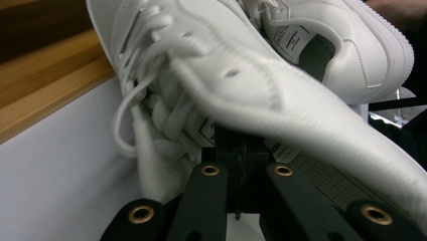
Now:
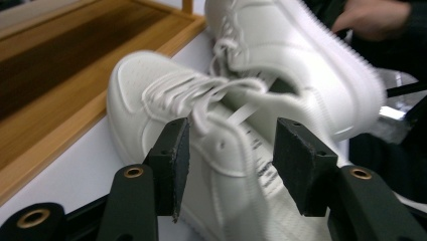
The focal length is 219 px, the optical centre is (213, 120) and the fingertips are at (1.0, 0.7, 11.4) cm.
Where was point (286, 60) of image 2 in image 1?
[326, 17]
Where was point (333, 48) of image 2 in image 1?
[370, 14]
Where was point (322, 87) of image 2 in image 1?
[360, 42]
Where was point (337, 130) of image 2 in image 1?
[369, 84]
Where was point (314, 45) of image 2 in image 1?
[352, 9]
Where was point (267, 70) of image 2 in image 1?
[307, 26]
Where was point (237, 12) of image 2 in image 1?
out of view
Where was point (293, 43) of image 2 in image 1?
[333, 3]
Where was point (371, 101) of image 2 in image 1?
[402, 62]
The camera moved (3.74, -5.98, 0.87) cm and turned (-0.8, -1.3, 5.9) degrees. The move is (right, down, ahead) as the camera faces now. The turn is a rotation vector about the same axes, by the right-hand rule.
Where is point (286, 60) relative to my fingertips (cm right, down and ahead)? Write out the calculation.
In image 1: (326, 17)
Lens distortion: small
Without the rotation = (326, 17) rotated by (0.8, 1.3, -5.9) degrees = (322, 0)
Parallax in y = 0 − 60 = -60 px
Pixels from centre = 0 − 120 = -120 px
Depth = (focal length × move down − pixels from centre × move ahead) / parallax = (219 × (-5.98) − (-120) × 0.87) / (-60) = (-1309.62 − (-104.4)) / (-60) = -1205.22 / (-60) = 20.1 cm
Right of the camera = (x − centre x) × depth / focal length = (286 − 213) × 20.1 / 219 = 6.7 cm
Down from the camera = (y − centre y) × depth / focal length = (60 − 120) × 20.1 / 219 = -5.5 cm
Offset = (right, down, depth) − fingertips = (6.7, -5.5, 20.1) − (1.0, 0.7, 11.4) = (5.7, -6.2, 8.7) cm
Between the fingers? no
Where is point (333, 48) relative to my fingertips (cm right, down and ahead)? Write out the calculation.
In image 1: (370, 14)
Lens distortion: small
Without the rotation = (370, 14) rotated by (0.8, 1.3, -5.9) degrees = (367, -8)
Parallax in y = -8 − 48 = -56 px
Pixels from centre = -8 − 120 = -128 px
Depth = (focal length × move down − pixels from centre × move ahead) / parallax = (219 × (-5.98) − (-128) × 0.87) / (-56) = (-1309.62 − (-111.36)) / (-56) = -1198.26 / (-56) = 21.4 cm
Right of the camera = (x − centre x) × depth / focal length = (333 − 213) × 21.4 / 219 = 11.7 cm
Down from the camera = (y − centre y) × depth / focal length = (48 − 120) × 21.4 / 219 = -7.0 cm
Offset = (right, down, depth) − fingertips = (11.7, -7.0, 21.4) − (1.0, 0.7, 11.4) = (10.7, -7.7, 10.0) cm
Between the fingers? no
